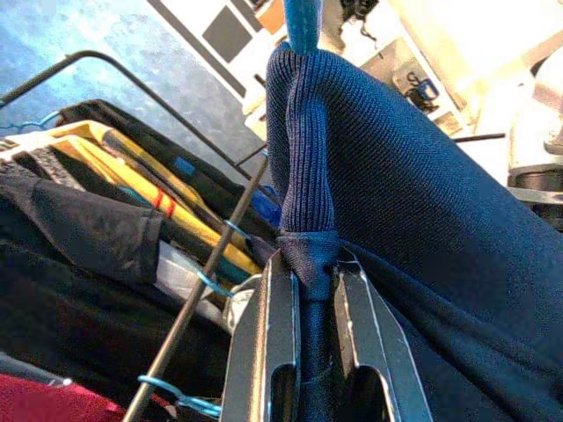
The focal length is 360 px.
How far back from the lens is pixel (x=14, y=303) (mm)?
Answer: About 522 millimetres
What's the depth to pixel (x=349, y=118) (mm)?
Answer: About 86 millimetres
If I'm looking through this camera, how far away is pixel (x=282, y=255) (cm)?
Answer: About 8.7 centimetres
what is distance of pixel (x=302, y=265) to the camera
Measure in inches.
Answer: About 3.2 inches
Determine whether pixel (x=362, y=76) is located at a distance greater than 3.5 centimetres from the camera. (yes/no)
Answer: Yes
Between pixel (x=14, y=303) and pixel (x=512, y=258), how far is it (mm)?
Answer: About 635 millimetres
